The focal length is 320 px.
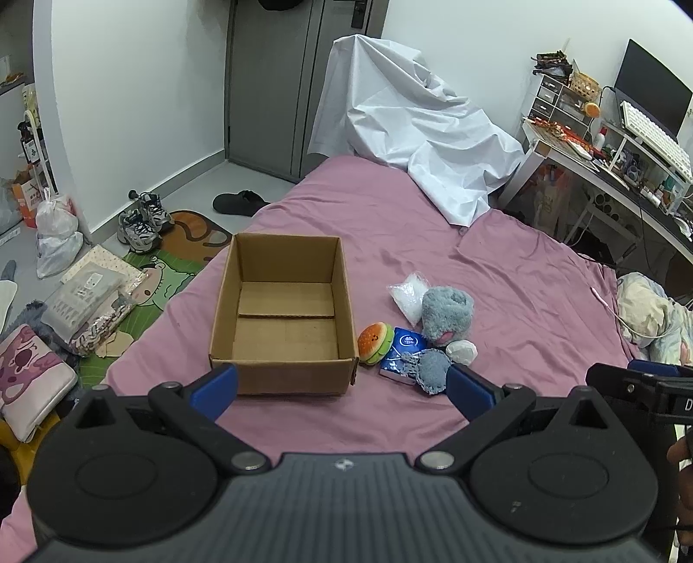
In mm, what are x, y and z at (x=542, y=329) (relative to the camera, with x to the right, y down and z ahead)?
(343, 70, 476)

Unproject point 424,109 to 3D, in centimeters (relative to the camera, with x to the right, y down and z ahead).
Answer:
(25.6, -56.1, 87.4)

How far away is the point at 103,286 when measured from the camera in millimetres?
855

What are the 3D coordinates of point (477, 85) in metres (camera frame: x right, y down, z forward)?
(0.489, -0.743, 0.930)

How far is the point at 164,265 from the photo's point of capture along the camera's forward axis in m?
1.046

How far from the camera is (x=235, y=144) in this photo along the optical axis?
5.129ft

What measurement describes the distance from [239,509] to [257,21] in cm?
165.2

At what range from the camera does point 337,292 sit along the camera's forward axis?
434mm

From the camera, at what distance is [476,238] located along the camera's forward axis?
2.107 ft

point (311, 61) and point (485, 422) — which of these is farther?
point (311, 61)

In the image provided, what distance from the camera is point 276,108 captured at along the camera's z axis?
133.6 centimetres

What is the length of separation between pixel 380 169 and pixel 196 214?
877 mm

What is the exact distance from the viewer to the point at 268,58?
1.170 m

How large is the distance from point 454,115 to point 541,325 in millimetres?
733

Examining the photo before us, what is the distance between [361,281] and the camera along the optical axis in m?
0.517

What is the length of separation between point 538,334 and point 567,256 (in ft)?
1.193

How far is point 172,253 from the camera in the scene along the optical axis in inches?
42.95

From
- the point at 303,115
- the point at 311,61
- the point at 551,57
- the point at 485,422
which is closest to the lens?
the point at 485,422

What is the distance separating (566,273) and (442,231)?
33.4 centimetres

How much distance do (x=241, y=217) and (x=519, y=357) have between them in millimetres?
1179

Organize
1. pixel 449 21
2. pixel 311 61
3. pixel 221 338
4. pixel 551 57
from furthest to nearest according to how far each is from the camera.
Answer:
pixel 311 61 > pixel 449 21 > pixel 551 57 > pixel 221 338

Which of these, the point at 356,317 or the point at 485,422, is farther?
the point at 356,317
